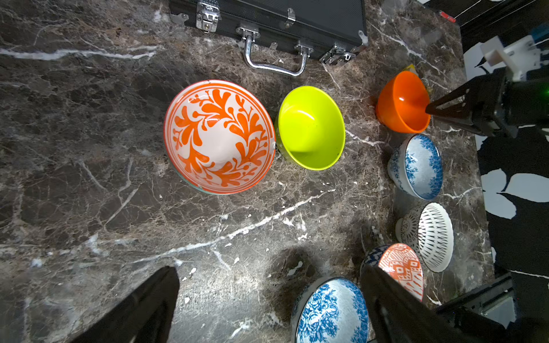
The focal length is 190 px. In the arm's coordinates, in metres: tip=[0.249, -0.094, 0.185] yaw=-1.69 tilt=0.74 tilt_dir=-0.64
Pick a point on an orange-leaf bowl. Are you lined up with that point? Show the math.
Orange-leaf bowl: pixel (218, 124)
Going straight down, the gripper lands at: (215, 228)
Offset right in the image ~ -0.005 m
Offset up in the image ~ 0.121 m
Image right, in the arm's axes = (cos(yaw), sin(yaw)) = (cos(-1.69), sin(-1.69)) = (-0.119, -0.993)
Image up, in the arm's axes = (-sin(yaw), cos(yaw)) = (0.993, -0.119)
Move = offset right * image right + offset up * image up = -0.005 * (-0.119, -0.993) + 0.121 * (0.993, -0.119) = (0.121, -0.009) m
Goal = tip + move = (0.249, -0.094) + (0.121, -0.009) = (0.370, -0.103) m
Length of the move = sqrt(0.121**2 + (-0.009)**2) = 0.121 m
Lined up (within 0.02 m)? 0.121 >= 0.02, so no
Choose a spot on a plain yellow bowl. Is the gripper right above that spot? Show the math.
Plain yellow bowl: pixel (309, 125)
Going straight down, the gripper lands at: (215, 228)
Offset right in the image ~ 0.138 m
Offset up in the image ~ 0.142 m
Image right, in the arm's axes = (cos(yaw), sin(yaw)) = (cos(-1.69), sin(-1.69)) = (-0.119, -0.993)
Image up, in the arm's axes = (-sin(yaw), cos(yaw)) = (0.993, -0.119)
Move = offset right * image right + offset up * image up = 0.138 * (-0.119, -0.993) + 0.142 * (0.993, -0.119) = (0.125, -0.154) m
Goal = tip + move = (0.249, -0.094) + (0.125, -0.154) = (0.374, -0.248) m
Length of the move = sqrt(0.125**2 + (-0.154)**2) = 0.198 m
Lined up (within 0.02 m)? 0.198 >= 0.02, so no
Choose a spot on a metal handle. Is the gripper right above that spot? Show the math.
Metal handle: pixel (250, 33)
Going straight down, the gripper lands at: (215, 228)
Offset right in the image ~ 0.035 m
Offset up in the image ~ 0.250 m
Image right, in the arm's axes = (cos(yaw), sin(yaw)) = (cos(-1.69), sin(-1.69)) = (-0.119, -0.993)
Image up, in the arm's axes = (-sin(yaw), cos(yaw)) = (0.993, -0.119)
Move = offset right * image right + offset up * image up = 0.035 * (-0.119, -0.993) + 0.250 * (0.993, -0.119) = (0.244, -0.065) m
Goal = tip + move = (0.249, -0.094) + (0.244, -0.065) = (0.493, -0.159) m
Length of the move = sqrt(0.244**2 + (-0.065)**2) = 0.253 m
Lined up (within 0.02 m)? 0.253 >= 0.02, so no
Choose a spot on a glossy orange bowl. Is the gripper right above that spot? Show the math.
Glossy orange bowl: pixel (403, 101)
Going straight down, the gripper lands at: (215, 228)
Offset right in the image ~ 0.364 m
Offset up in the image ~ 0.218 m
Image right, in the arm's axes = (cos(yaw), sin(yaw)) = (cos(-1.69), sin(-1.69)) = (-0.119, -0.993)
Image up, in the arm's axes = (-sin(yaw), cos(yaw)) = (0.993, -0.119)
Move = offset right * image right + offset up * image up = 0.364 * (-0.119, -0.993) + 0.218 * (0.993, -0.119) = (0.173, -0.387) m
Goal = tip + move = (0.249, -0.094) + (0.173, -0.387) = (0.422, -0.481) m
Length of the move = sqrt(0.173**2 + (-0.387)**2) = 0.424 m
Lined up (within 0.02 m)? 0.424 >= 0.02, so no
